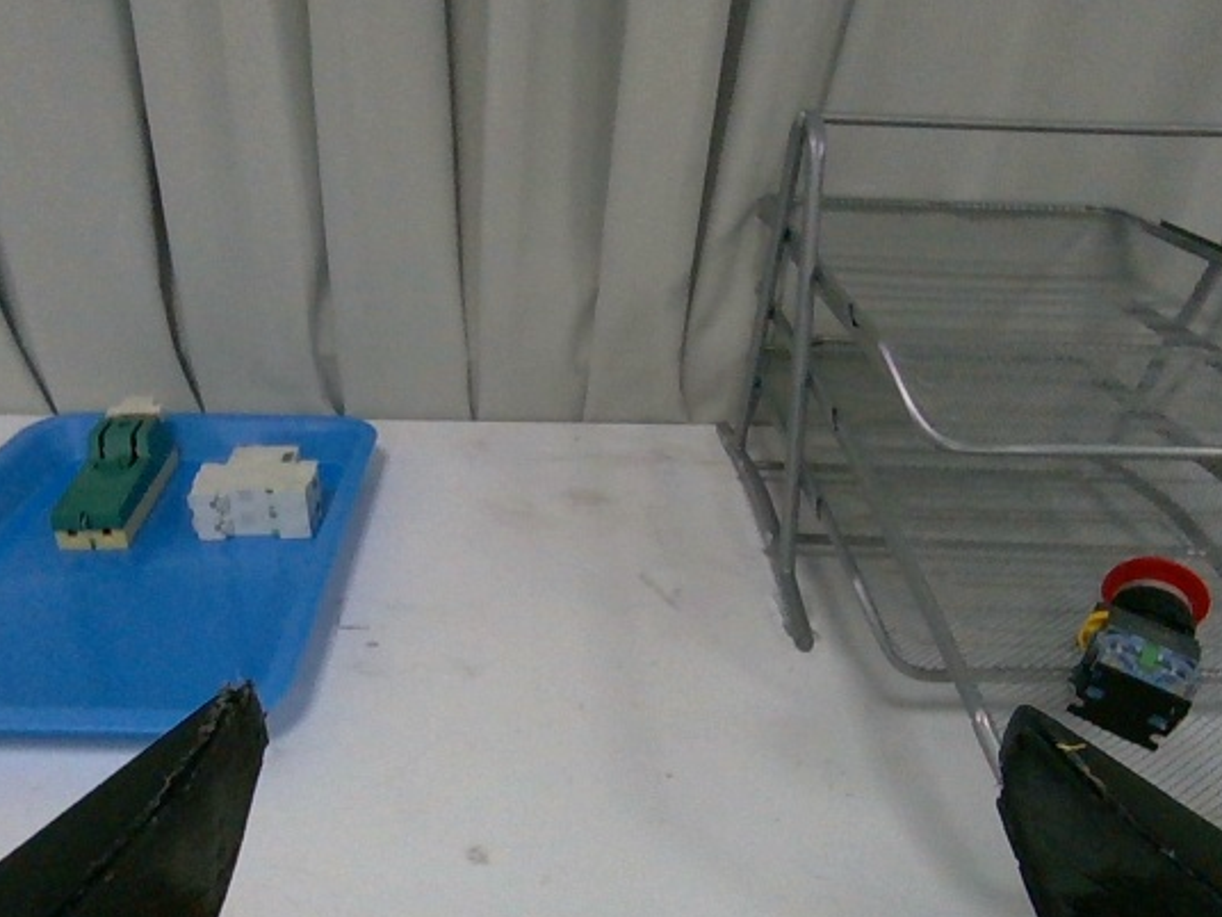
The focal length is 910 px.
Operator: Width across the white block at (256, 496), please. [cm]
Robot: about 8.2 centimeters
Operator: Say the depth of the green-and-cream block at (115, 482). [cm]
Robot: about 60.4 centimeters
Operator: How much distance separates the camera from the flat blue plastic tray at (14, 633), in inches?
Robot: about 20.2 inches
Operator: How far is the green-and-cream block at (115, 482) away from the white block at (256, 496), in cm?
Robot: about 10.4 centimeters
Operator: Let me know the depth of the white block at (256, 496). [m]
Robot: about 0.584 meters
